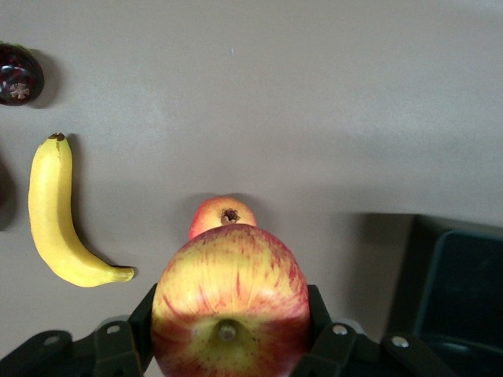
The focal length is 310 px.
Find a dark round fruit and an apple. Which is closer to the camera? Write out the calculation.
Dark round fruit: at (21, 75), depth ≈ 30.4 cm
Apple: at (231, 304), depth ≈ 11.2 cm
Depths: 11.2 < 30.4
Answer: apple
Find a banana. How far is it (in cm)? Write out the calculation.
Location: (60, 247)
Opposite edges: (33, 159), (98, 285)
Size in pixels = √((98 − 33)² + (285 − 159)²) = 142 px
Real size ≈ 16.4 cm
Distance from the camera = focal length × real size ÷ size in pixels = 310 × 16.4 ÷ 142 = 35.8 cm
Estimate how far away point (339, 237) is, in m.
0.39
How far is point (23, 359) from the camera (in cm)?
9.3
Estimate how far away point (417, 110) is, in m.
0.36
